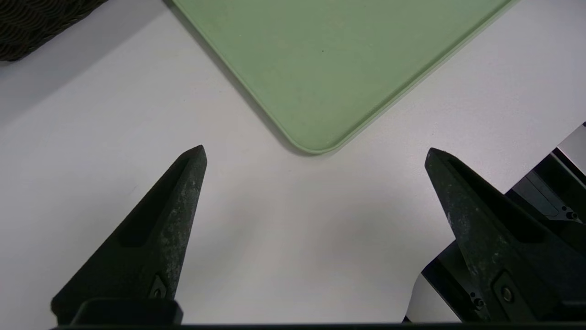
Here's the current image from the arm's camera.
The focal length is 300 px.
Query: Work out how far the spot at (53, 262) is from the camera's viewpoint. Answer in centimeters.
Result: The depth is 27.3 centimeters.
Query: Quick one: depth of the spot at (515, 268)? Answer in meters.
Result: Roughly 0.075 meters.
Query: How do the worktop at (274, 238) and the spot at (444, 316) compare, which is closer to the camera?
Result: The worktop at (274, 238) is the nearer one.
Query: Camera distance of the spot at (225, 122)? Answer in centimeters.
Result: I'd say 29.5 centimeters.
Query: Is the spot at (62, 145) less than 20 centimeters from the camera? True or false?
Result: false
